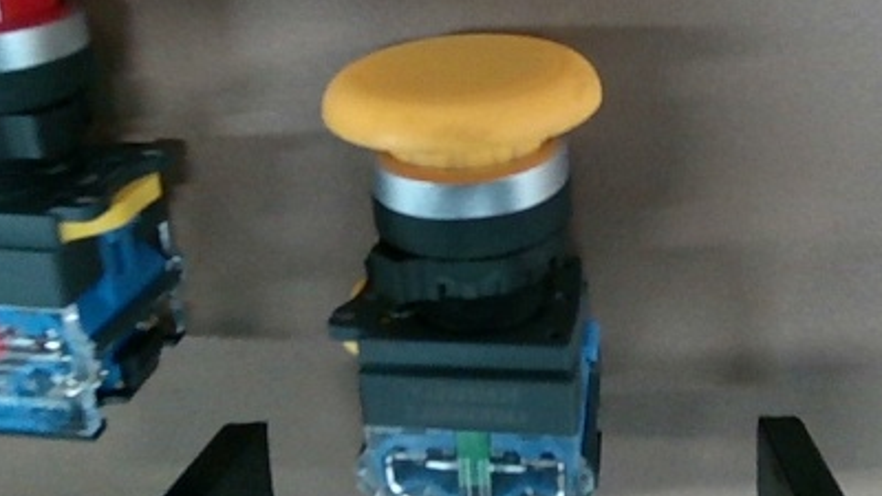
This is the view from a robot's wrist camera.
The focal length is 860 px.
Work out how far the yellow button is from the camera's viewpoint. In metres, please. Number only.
0.116
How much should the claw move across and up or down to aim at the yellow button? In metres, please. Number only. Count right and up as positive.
-0.006, +0.068
